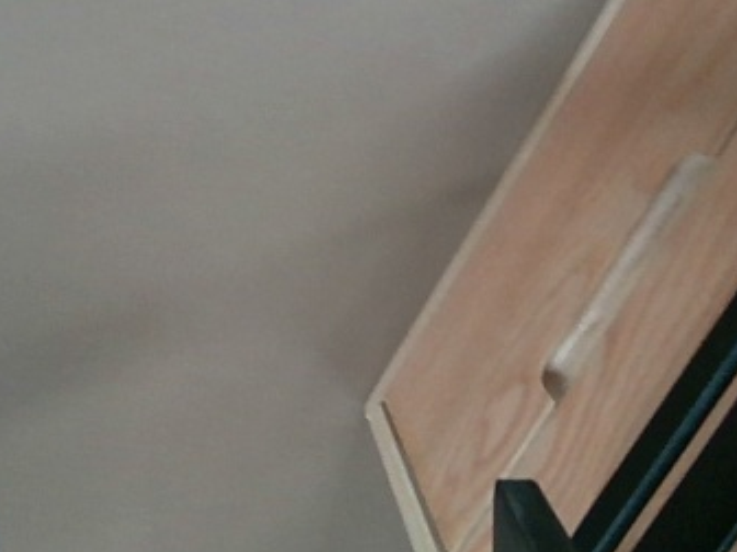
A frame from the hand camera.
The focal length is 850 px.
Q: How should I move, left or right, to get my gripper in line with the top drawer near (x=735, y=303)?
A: Right.
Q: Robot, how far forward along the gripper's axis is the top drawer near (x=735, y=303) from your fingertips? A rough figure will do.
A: ~9 cm.
